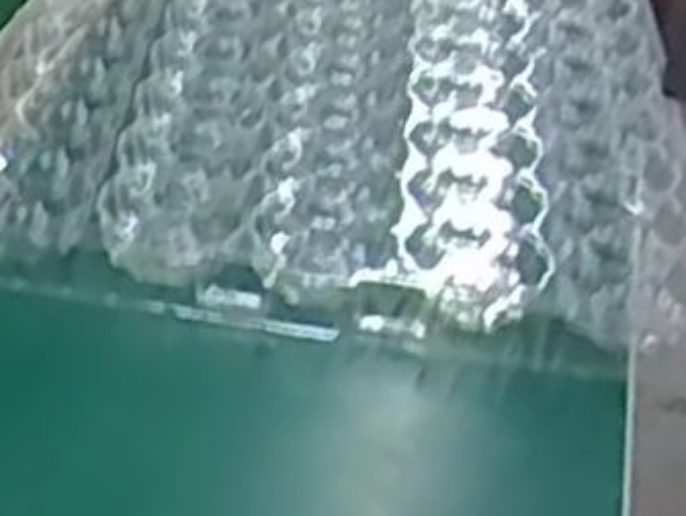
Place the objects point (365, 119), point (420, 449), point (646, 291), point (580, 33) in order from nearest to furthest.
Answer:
point (420, 449) → point (646, 291) → point (365, 119) → point (580, 33)

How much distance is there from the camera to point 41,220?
24.53 inches

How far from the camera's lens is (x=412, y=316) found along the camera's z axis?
0.622 meters

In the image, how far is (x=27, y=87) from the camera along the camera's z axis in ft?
2.336

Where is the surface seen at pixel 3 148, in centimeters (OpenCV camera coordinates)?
(-15.3, -5.0, 66.2)

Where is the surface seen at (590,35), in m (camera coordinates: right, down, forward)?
(0.143, -0.129, 0.881)

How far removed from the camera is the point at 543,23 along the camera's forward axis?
85.7 cm

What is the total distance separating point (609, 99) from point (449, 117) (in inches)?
4.16

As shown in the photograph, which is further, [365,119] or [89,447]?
[365,119]

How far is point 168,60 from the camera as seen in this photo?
75.0 centimetres

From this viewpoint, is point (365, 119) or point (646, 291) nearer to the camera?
point (646, 291)

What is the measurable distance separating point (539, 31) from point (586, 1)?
0.083 metres

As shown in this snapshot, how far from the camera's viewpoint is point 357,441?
590 mm

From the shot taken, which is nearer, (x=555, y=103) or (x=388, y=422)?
(x=388, y=422)

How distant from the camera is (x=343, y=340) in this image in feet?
2.013

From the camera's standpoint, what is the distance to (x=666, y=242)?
2.258 feet

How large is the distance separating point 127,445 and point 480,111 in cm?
27.0

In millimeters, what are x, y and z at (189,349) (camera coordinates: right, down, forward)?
(-62, 37, 599)

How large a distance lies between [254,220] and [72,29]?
197mm

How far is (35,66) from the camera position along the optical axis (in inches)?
28.68

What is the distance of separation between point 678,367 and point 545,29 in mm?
284

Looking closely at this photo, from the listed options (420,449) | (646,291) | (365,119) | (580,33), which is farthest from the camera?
(580,33)

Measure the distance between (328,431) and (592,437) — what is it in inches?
4.13
